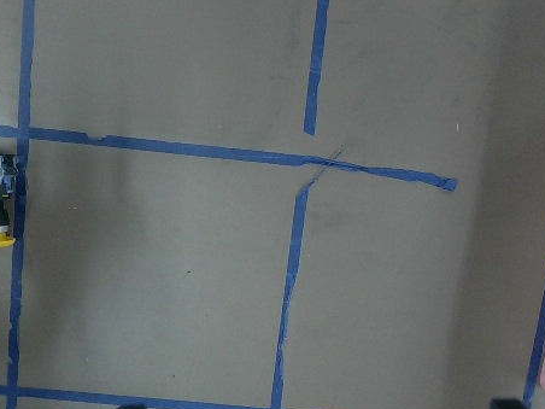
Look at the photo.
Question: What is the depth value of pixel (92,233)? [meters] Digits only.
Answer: 0.492

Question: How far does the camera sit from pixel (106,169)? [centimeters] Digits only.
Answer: 48.5

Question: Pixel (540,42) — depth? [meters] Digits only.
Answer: 0.479

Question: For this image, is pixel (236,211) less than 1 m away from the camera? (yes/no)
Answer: yes

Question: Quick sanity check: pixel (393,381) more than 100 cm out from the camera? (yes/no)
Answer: no

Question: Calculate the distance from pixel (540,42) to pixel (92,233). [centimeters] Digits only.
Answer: 42.1

